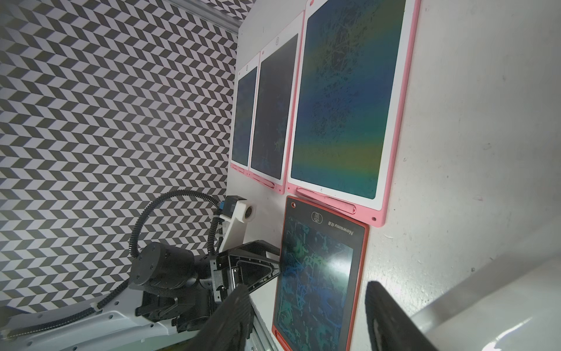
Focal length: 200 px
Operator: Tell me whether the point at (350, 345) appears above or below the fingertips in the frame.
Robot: Below.
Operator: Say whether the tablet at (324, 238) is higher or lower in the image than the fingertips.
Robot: Higher.
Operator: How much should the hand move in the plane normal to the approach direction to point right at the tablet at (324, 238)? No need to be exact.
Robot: Right by 5 cm, down by 8 cm.
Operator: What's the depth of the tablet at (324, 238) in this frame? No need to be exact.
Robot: Approx. 25 cm.
